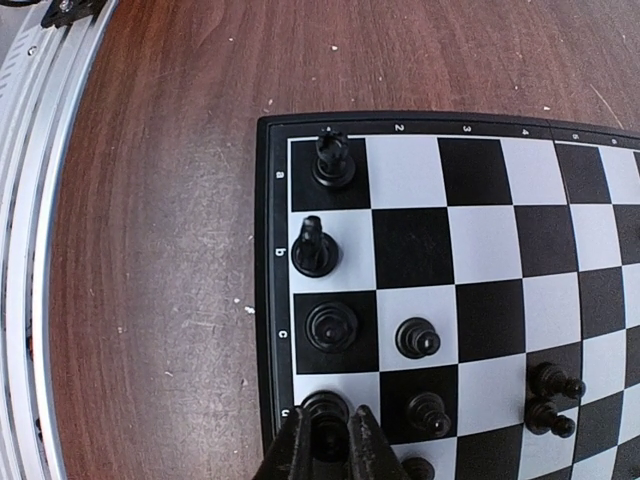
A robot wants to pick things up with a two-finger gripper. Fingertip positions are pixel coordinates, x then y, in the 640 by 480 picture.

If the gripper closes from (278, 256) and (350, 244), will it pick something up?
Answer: Yes

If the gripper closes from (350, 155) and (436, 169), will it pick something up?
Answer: No

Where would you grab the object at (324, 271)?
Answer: [[269, 273], [356, 231]]

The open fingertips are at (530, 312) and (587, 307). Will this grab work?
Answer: No

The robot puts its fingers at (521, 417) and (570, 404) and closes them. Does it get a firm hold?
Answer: Yes

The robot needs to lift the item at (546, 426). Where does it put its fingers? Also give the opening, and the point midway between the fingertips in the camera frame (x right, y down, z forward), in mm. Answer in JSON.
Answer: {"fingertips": [[493, 401], [594, 382]], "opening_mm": 54, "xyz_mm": [93, 64, 110]}

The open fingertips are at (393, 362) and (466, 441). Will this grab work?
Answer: Yes

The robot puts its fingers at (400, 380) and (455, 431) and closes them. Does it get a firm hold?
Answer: Yes

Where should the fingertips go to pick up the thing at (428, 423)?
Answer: [[401, 380], [448, 437]]

